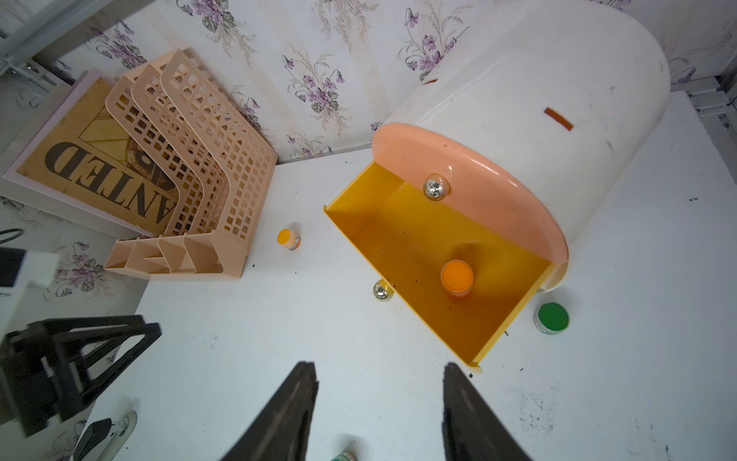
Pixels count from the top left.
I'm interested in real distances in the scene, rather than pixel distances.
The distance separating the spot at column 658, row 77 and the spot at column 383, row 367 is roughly 0.41 meters.
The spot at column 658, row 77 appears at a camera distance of 0.20 meters.
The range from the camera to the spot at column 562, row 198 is 0.18 meters.
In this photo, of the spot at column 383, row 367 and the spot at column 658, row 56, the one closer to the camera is the spot at column 658, row 56.
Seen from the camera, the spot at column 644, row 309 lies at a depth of 0.31 meters.
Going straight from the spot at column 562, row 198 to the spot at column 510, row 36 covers 0.14 meters.
